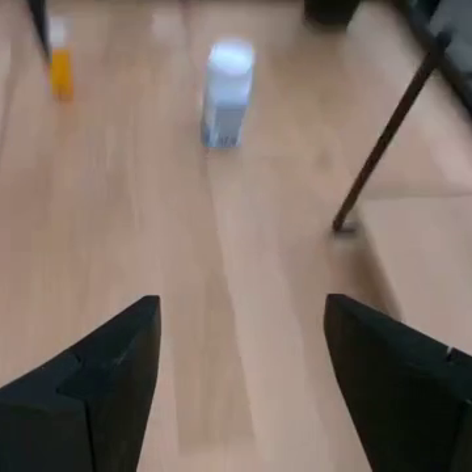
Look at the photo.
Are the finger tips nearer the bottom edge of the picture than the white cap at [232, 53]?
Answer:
yes
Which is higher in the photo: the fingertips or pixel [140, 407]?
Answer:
the fingertips
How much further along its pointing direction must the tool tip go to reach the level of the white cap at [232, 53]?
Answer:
29.5 cm
